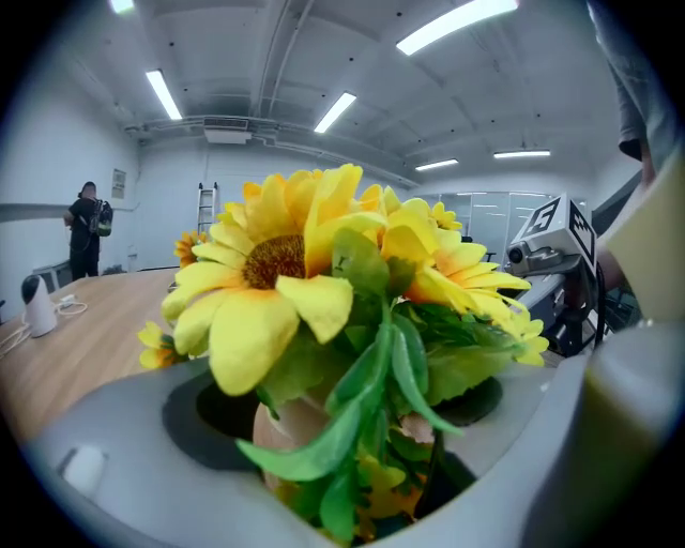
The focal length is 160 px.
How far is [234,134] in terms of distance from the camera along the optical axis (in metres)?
2.33

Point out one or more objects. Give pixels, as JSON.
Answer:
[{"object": "person", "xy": [84, 226]}, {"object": "pale pot", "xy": [286, 423]}]

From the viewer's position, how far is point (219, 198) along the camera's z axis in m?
2.98

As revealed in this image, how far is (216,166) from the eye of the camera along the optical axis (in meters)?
2.75

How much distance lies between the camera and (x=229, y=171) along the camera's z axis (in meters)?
2.92

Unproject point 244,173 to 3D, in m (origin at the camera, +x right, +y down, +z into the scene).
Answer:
(-2.245, -2.235, 3.090)

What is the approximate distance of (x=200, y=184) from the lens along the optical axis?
2.65 metres

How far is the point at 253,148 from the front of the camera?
2.99 metres

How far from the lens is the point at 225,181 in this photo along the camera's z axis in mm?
2940

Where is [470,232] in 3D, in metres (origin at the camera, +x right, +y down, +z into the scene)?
(3.818, -1.097, 3.953)

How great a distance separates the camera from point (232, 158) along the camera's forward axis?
286.6cm
